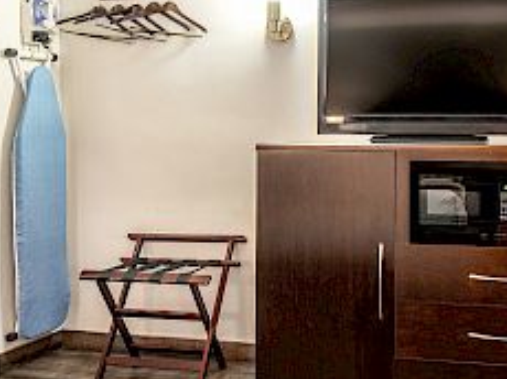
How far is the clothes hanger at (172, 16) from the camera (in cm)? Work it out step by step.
Opposite edges: (151, 1), (190, 36)
True size ≈ 27.1 cm
Size in pixels = √((190 − 151)² + (36 − 1)²) = 52 px
Focal length ≈ 820 px
Depth = focal length × true size ÷ size in pixels = 820 × 27.1 ÷ 52 = 427.3 cm
